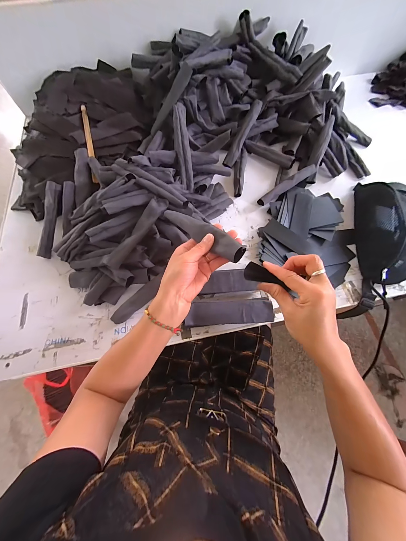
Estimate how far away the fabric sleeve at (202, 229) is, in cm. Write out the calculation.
Edge pixels: (165, 210), (242, 256)
Physical size ~ 15.7 cm
Size in pixels = sqrt((242 - 165)**2 + (256 - 210)**2) = 90 px
Focal length ~ 200 px
Depth = focal length * physical size / size in pixels = 200 * 15.7 / 90 = 34.9 cm
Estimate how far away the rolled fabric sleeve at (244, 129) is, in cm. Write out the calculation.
Edge pixels: (259, 100), (226, 166)
Physical size ~ 21.8 cm
Size in pixels = sqrt((259 - 226)**2 + (166 - 100)**2) = 74 px
Depth = focal length * physical size / size in pixels = 200 * 21.8 / 74 = 58.9 cm
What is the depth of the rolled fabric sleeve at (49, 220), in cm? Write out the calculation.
Edge pixels: (55, 182), (45, 258)
Physical size ~ 18.4 cm
Size in pixels = sqrt((55 - 45)**2 + (258 - 182)**2) = 77 px
Depth = focal length * physical size / size in pixels = 200 * 18.4 / 77 = 47.8 cm
